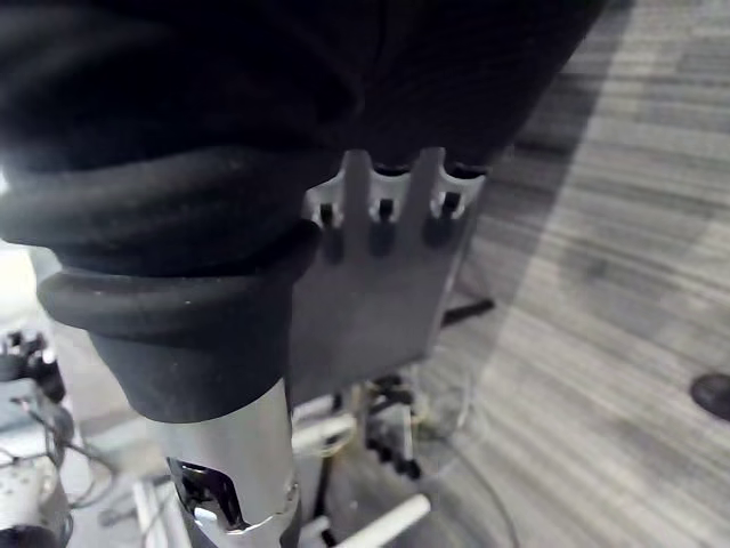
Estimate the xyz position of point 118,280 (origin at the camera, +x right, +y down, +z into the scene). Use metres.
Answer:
(-0.040, -0.002, 0.058)

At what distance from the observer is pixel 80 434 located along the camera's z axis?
12.34 inches

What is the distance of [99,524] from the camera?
37.12 inches

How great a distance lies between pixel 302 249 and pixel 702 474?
0.772 m

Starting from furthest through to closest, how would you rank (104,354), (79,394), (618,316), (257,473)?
(618,316), (79,394), (257,473), (104,354)

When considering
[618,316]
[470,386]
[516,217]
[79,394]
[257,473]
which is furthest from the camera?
[470,386]

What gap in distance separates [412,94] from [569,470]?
2.805ft

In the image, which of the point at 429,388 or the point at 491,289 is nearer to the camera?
the point at 491,289

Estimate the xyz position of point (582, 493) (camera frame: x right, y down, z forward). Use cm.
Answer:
(45.3, 40.4, 68.5)

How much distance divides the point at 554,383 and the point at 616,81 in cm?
53.9

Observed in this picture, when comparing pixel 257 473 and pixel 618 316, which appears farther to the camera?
pixel 618 316

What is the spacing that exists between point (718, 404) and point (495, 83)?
66.2cm

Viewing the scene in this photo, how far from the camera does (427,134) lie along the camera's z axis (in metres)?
0.091

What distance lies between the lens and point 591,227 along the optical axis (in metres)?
0.598

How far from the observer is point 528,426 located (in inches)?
29.75

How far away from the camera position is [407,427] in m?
1.015

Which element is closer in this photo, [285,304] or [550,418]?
[285,304]

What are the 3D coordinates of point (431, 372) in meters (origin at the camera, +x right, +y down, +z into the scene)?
(0.215, 0.230, 0.965)

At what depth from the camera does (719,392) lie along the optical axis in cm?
48.1

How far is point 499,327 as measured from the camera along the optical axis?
774 mm

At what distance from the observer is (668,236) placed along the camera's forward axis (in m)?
0.516

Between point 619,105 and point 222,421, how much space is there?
0.718 meters

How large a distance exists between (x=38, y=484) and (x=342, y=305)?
36.2 cm
